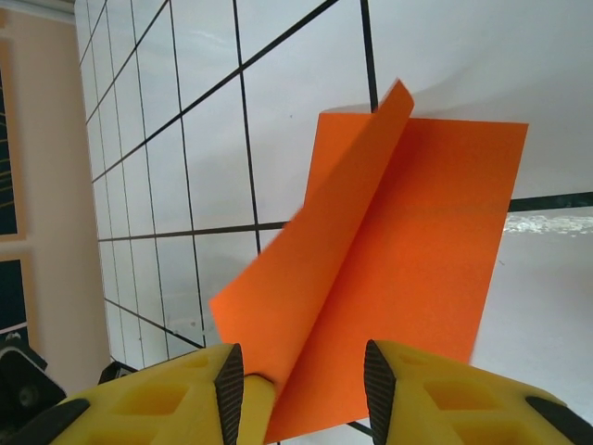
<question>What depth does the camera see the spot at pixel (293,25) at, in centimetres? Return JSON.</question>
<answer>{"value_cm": 18.8}</answer>
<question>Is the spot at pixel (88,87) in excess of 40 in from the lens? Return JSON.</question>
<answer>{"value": false}</answer>
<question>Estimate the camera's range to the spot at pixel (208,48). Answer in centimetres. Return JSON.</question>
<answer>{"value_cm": 26.0}</answer>
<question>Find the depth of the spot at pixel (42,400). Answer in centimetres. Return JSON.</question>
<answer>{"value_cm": 16.1}</answer>
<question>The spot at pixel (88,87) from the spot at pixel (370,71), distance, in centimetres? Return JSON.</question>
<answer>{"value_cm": 59.0}</answer>
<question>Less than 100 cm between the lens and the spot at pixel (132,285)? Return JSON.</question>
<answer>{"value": true}</answer>
